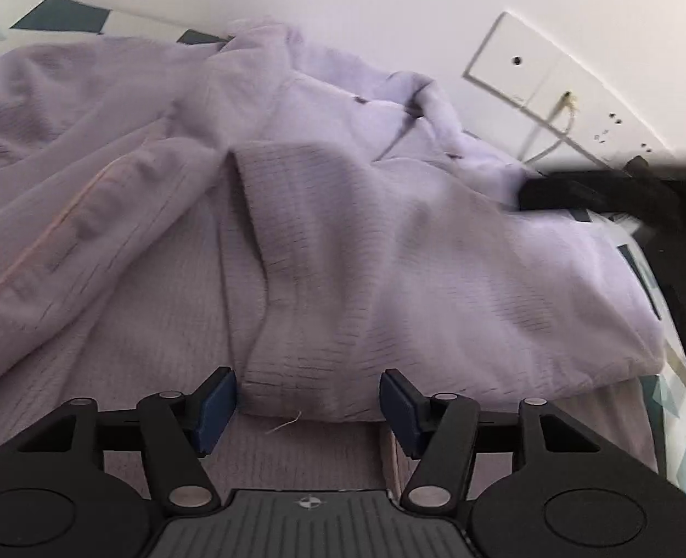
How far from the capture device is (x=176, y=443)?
74mm

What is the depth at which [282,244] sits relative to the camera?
0.598 ft

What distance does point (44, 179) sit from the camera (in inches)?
5.93

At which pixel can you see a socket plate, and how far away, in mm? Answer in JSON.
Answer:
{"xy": [527, 66], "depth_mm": 388}

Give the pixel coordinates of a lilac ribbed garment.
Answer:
(362, 258)

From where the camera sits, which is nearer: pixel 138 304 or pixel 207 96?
pixel 138 304

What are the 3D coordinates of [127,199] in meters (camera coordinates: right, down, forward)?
(-0.094, -0.036, 0.159)

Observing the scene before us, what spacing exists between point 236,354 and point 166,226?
68 mm

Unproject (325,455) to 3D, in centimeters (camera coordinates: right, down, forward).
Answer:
(-0.6, 6.6, 14.4)

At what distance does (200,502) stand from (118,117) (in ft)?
0.72

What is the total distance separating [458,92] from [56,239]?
1.403 ft

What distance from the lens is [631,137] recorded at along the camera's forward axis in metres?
0.44

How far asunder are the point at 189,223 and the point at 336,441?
11.7 centimetres

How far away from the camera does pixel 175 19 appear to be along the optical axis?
0.34 m

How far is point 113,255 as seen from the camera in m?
0.15

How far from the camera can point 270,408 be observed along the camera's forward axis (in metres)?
0.14

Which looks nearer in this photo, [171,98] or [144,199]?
[144,199]

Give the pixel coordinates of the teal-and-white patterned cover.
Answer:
(680, 412)

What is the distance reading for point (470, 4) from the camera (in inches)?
13.43
